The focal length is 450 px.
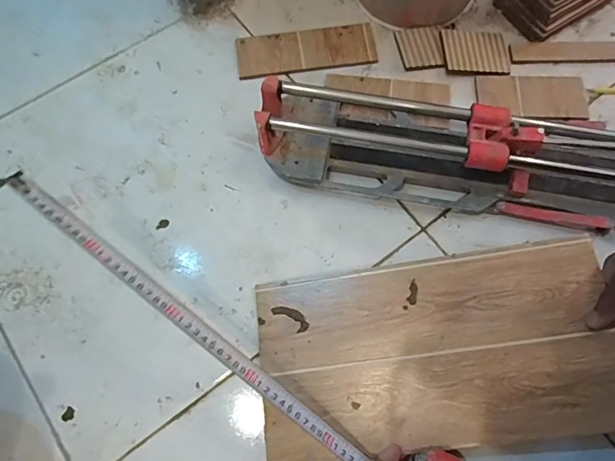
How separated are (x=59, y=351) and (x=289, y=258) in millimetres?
298

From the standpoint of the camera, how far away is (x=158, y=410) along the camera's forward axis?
0.524m

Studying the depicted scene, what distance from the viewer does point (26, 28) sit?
2.372 feet

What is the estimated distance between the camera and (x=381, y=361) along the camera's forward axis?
50.2 cm

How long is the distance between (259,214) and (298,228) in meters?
0.057

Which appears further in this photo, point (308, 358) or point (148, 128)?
point (148, 128)

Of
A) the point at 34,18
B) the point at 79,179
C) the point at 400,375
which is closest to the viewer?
the point at 400,375

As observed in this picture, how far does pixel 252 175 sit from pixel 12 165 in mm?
331

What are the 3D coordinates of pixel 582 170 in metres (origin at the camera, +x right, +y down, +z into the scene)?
(0.330, -0.072, 0.519)

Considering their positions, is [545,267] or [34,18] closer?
[545,267]

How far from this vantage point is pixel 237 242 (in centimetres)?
58.8

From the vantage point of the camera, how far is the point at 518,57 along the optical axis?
666mm

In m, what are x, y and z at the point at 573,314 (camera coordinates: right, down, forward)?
(0.291, 0.092, 0.474)

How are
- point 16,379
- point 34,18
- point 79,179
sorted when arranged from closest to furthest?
1. point 16,379
2. point 79,179
3. point 34,18

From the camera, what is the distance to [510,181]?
56.9 cm

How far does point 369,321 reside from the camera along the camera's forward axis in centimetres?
51.8

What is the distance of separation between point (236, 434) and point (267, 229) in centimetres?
24.9

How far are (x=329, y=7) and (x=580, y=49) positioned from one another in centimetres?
39.7

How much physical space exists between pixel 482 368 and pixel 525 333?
6.2cm

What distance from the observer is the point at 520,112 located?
0.631m

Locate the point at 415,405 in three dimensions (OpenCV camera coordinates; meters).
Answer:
(0.118, 0.190, 0.480)

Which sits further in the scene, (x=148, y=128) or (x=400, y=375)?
(x=148, y=128)

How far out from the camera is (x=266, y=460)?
50.4 cm
